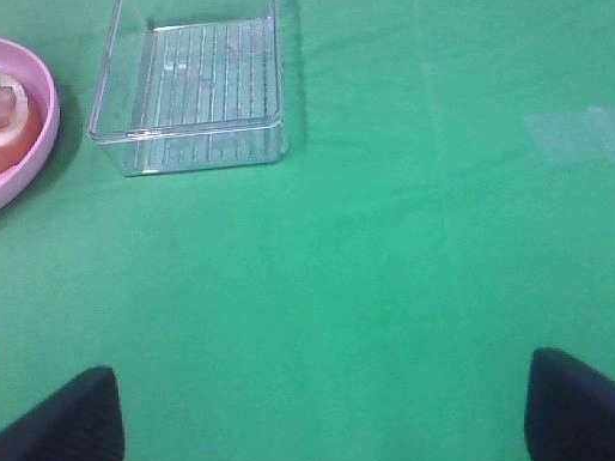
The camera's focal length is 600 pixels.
**Question:** How far forward along the tool axis does the bread slice sit relative to the gripper's fingertips in cm? Round it.
**Answer:** 34 cm

**Question:** Is the bread slice sitting left or right of the fingertips?
**Answer:** left

